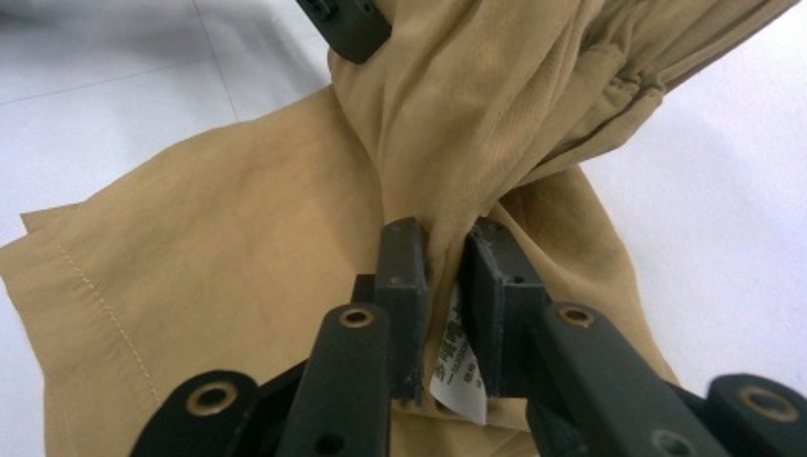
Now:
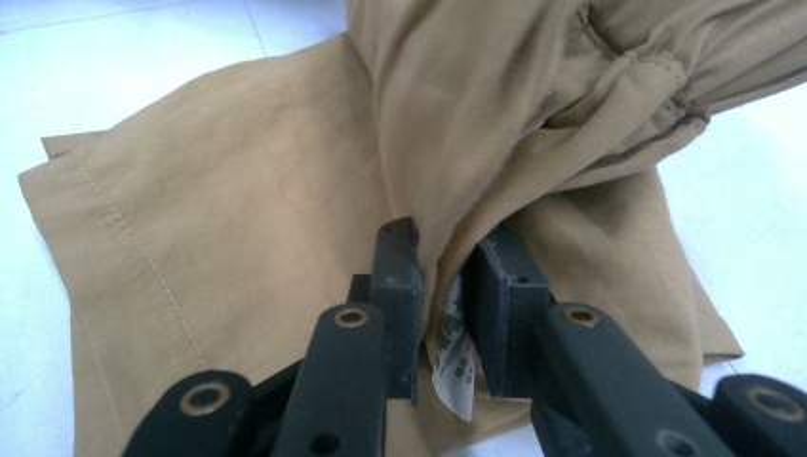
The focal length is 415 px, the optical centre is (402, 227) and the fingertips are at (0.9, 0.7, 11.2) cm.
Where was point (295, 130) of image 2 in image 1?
[263, 192]
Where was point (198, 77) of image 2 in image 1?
[171, 146]
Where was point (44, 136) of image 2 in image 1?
[23, 212]
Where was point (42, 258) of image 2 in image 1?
[17, 332]
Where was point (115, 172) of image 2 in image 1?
[88, 243]
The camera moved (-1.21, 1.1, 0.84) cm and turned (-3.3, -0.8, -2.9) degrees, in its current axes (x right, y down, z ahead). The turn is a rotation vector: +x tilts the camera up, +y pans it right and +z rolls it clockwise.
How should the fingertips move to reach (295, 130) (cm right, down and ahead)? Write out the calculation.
In image 1: (263, 192)
Lens distortion: small
With the camera's turn undone = (263, 192) rotated by (3.3, 0.8, 2.9) degrees = (271, 161)
Disparity in y = 161 − 130 = 31 px
Pixels from centre = 161 − 227 = -66 px
Depth = (focal length × move down − pixels from centre × move ahead) / disparity = (415 × 1.1 − (-66) × 0.84) / 31 = (456.5 − (-55.44)) / 31 = 511.94 / 31 = 16.5 cm
Right of the camera = (x − centre x) × depth / focal length = (295 − 402) × 16.5 / 415 = -4.3 cm
Down from the camera = (y − centre y) × depth / focal length = (130 − 227) × 16.5 / 415 = -3.9 cm
Offset = (right, down, depth) − fingertips = (-4.3, -3.9, 16.5) − (0.9, 0.7, 11.2) = (-5.2, -4.6, 5.3) cm
Between the fingers? no
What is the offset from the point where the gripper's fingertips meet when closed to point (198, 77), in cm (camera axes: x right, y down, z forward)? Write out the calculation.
In image 1: (171, 146)
Lens distortion: small
With the camera's turn undone = (171, 146) rotated by (3.3, 0.8, 2.9) degrees = (180, 110)
Disparity in y = 110 − 77 = 33 px
Pixels from centre = 110 − 227 = -117 px
Depth = (focal length × move down − pixels from centre × move ahead) / disparity = (415 × 1.1 − (-117) × 0.84) / 33 = (456.5 − (-98.28)) / 33 = 554.78 / 33 = 16.8 cm
Right of the camera = (x − centre x) × depth / focal length = (198 − 402) × 16.8 / 415 = -8.3 cm
Down from the camera = (y − centre y) × depth / focal length = (77 − 227) × 16.8 / 415 = -6.1 cm
Offset = (right, down, depth) − fingertips = (-8.3, -6.1, 16.8) − (0.9, 0.7, 11.2) = (-9.2, -6.8, 5.6) cm
Between the fingers? no
